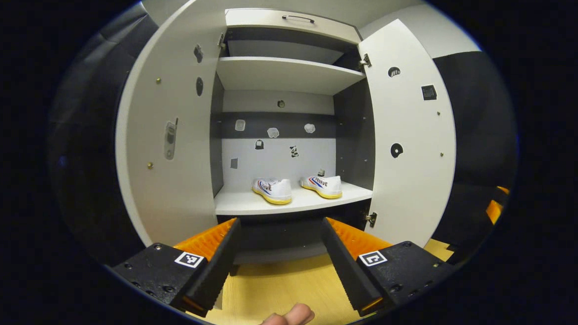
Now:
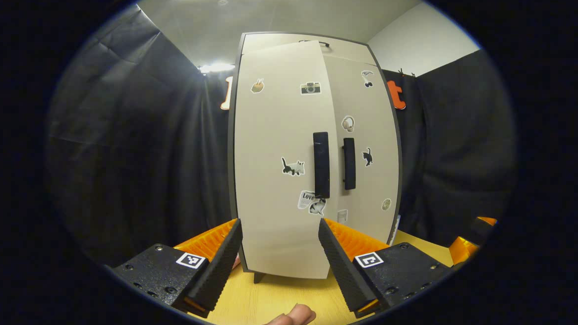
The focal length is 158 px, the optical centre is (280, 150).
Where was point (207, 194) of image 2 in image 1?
hidden
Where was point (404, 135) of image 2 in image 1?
hidden
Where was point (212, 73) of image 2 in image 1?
hidden
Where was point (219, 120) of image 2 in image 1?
hidden
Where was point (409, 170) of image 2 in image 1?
hidden
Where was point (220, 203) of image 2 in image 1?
hidden
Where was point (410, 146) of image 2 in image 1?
hidden
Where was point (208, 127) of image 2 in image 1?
hidden
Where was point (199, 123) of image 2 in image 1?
hidden
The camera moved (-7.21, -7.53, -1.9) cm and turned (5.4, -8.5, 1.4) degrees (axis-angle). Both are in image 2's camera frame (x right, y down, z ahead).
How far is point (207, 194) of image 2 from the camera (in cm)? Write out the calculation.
Match in image 1: hidden, so can't triangulate
Depth by eye ≈ 76.9 cm
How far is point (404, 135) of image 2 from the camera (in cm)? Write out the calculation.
Match in image 1: hidden, so can't triangulate
Depth by eye ≈ 61.3 cm
